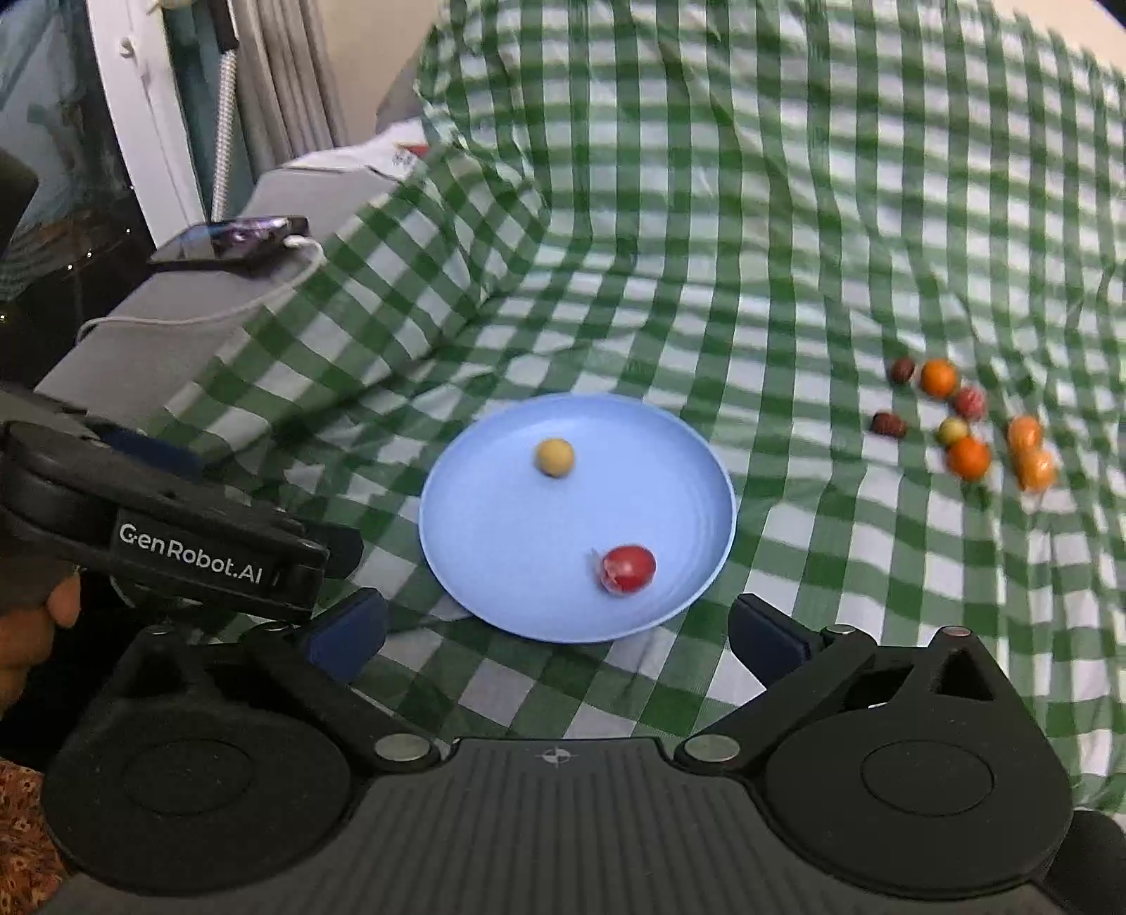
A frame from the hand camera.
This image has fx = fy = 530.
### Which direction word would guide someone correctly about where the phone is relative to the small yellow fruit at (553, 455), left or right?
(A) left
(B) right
A

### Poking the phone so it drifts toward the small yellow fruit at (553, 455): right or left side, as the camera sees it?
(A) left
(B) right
A

